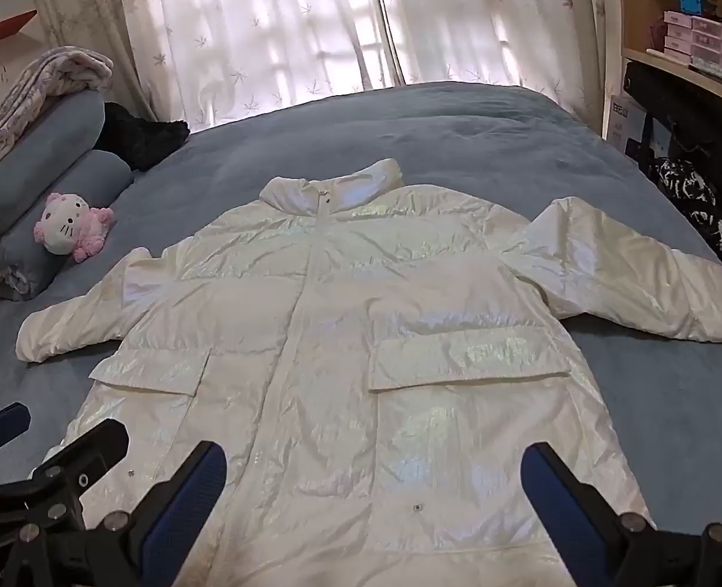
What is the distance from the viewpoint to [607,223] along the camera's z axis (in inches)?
14.67

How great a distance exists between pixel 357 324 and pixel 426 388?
0.101 metres

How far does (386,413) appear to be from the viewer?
0.270 metres

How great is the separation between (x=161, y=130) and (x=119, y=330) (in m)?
1.108

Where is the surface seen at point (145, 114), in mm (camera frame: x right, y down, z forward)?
(-927, -809, 1230)

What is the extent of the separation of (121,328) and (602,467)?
56.1 centimetres

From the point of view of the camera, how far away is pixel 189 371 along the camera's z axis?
33.8cm

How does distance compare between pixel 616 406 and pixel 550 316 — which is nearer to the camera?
pixel 616 406

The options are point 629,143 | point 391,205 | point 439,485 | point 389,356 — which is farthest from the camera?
point 629,143

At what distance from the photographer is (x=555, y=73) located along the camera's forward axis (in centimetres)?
97.2

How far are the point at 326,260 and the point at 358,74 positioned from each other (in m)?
1.110

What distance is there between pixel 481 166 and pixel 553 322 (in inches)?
16.28

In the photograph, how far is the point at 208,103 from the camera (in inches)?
49.45

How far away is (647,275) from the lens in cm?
32.6

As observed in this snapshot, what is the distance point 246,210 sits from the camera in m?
0.551

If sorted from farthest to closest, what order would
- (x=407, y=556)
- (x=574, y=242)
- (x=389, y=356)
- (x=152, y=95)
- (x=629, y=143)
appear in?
(x=152, y=95)
(x=629, y=143)
(x=574, y=242)
(x=389, y=356)
(x=407, y=556)

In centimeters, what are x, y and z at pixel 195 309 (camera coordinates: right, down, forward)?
(-20.4, 1.5, 41.1)

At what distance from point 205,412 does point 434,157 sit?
60.8cm

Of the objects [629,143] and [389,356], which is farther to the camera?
[629,143]

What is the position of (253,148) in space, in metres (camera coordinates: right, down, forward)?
(-0.294, -0.407, 0.913)

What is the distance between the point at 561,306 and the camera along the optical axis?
320 mm

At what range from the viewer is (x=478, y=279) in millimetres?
364
